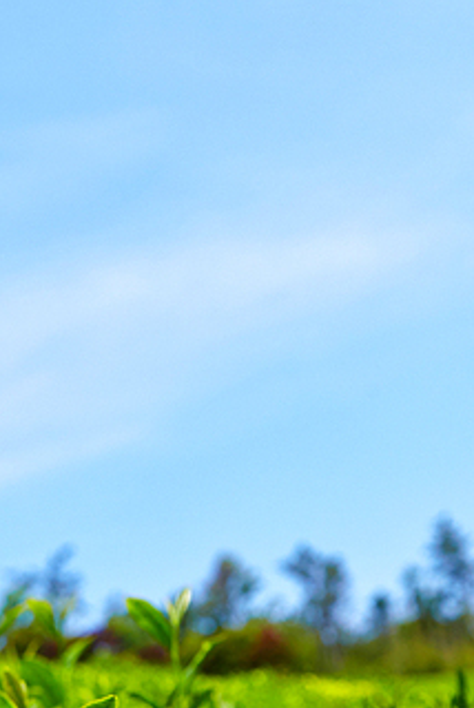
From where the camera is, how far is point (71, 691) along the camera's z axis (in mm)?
2221

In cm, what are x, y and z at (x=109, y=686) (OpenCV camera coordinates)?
(-50, 131, 362)

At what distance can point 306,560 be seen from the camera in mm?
79291

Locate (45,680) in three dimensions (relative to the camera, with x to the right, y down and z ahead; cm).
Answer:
(-38, 66, 184)

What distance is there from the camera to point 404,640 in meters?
71.0

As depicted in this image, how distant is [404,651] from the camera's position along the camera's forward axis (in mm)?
56859

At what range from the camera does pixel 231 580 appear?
2513 inches

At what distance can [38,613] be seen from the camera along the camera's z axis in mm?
1790

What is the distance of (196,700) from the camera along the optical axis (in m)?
2.03

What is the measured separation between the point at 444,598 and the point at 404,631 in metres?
4.64

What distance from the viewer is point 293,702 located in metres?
4.42

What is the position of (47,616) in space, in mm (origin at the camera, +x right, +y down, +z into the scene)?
(-373, 523, 1817)

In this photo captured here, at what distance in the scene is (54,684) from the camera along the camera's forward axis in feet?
6.02
